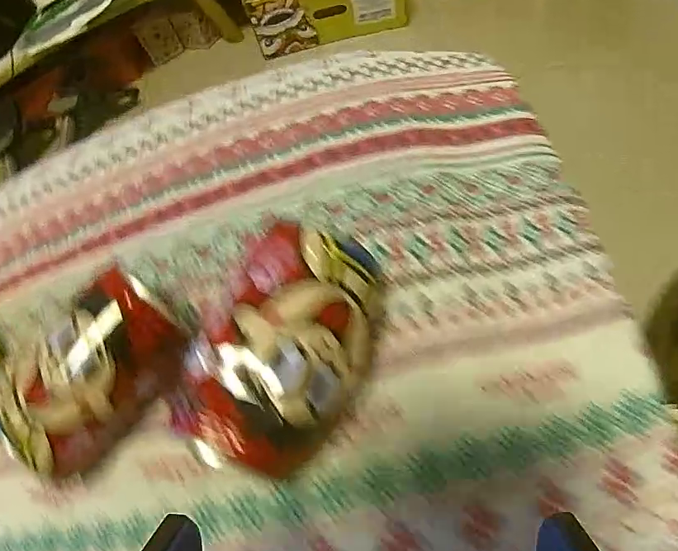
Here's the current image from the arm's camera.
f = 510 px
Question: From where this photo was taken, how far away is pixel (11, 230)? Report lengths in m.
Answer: I'd estimate 0.293 m.

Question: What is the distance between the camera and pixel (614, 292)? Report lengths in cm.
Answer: Roughly 19.4 cm.

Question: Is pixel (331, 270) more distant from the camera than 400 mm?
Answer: No

